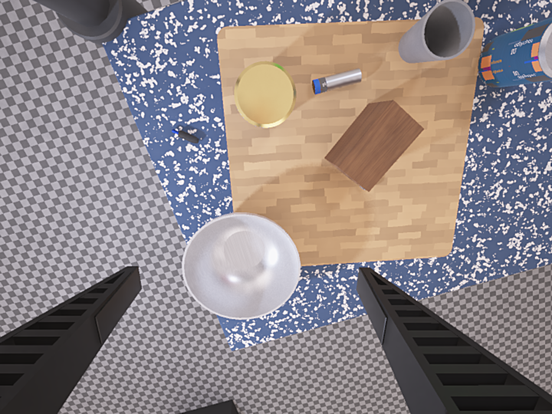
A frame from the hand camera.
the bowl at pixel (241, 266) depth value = 523 mm
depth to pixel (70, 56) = 1011 mm
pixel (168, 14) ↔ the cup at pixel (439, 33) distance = 380 mm
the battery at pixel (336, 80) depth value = 423 mm
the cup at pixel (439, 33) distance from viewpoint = 404 mm
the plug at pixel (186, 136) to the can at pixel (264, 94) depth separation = 105 mm
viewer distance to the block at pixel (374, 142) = 384 mm
